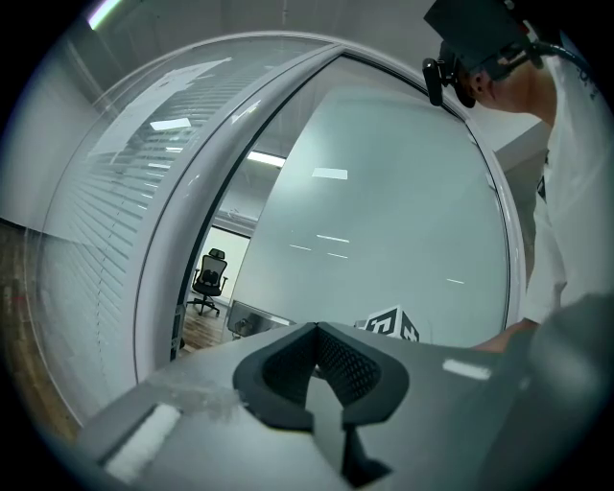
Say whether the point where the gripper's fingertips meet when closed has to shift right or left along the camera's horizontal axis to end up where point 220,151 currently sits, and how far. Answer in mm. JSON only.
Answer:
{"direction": "left", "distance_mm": 114}

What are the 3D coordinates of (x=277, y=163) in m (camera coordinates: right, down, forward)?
(-0.518, -1.341, 2.101)

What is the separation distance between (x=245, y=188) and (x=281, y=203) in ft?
11.177

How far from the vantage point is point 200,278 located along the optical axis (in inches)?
88.03

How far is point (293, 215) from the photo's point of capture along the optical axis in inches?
13.87

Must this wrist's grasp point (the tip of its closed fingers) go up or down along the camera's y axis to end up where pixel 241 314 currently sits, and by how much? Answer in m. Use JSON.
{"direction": "down", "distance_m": 0.088}

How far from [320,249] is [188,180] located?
278 mm

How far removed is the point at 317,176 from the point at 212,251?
2798mm

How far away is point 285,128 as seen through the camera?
1.921 metres

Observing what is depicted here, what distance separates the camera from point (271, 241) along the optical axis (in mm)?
328

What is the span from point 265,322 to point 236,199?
3.464 m

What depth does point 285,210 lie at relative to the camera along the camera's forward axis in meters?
0.353

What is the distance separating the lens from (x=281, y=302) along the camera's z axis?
0.997 ft

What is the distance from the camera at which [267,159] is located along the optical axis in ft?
6.775

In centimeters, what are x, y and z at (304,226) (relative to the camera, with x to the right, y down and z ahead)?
(-1.4, -5.0, 34.8)

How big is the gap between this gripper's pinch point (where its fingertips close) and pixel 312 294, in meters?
0.209

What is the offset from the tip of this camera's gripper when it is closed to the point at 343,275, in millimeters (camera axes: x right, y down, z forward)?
(69, 12, 215)

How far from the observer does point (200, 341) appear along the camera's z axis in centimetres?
126.8

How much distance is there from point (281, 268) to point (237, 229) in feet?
10.857

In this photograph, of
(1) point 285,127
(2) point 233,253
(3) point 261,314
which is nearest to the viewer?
(3) point 261,314

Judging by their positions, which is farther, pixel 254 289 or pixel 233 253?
pixel 233 253

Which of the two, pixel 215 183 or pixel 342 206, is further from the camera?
pixel 342 206

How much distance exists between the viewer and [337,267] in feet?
1.082

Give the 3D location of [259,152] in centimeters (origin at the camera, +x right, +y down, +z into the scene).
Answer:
(-79.3, -148.0, 197.1)

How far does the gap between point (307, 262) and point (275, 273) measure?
0.076 meters

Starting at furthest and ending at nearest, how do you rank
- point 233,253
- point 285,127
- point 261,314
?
1. point 233,253
2. point 285,127
3. point 261,314

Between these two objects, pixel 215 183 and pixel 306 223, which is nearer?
pixel 215 183
